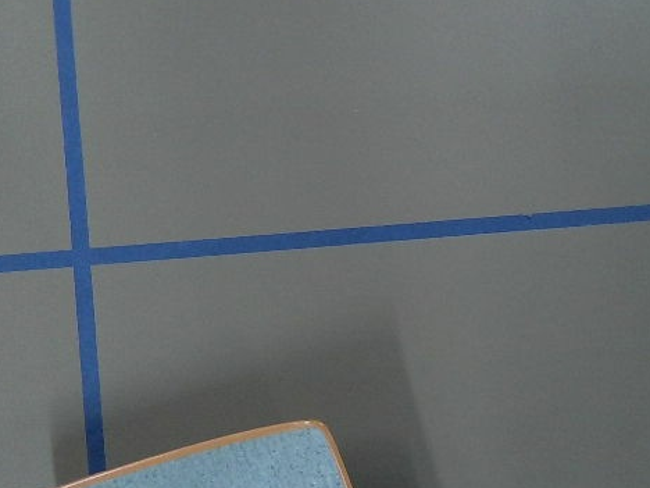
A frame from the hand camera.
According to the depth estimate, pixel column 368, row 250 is 39.1 centimetres from the camera.
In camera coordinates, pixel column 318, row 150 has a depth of 39.1 centimetres.
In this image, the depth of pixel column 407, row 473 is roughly 38.9 centimetres.
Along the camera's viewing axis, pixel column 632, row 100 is 39.9 centimetres out.
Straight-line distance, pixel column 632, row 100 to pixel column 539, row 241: 10.7 centimetres.
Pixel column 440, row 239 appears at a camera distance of 39.3 centimetres.
